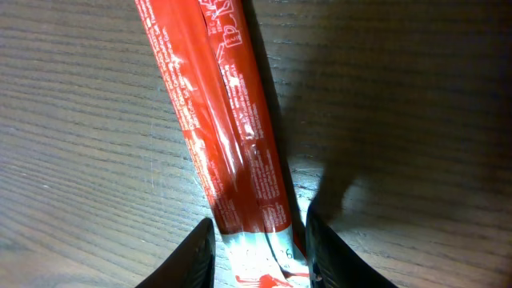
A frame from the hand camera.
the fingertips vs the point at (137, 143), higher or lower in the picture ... lower
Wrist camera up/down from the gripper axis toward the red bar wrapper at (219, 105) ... up
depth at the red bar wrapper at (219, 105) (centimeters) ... 7.8
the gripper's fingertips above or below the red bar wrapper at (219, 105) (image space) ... below
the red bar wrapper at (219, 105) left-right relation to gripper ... left
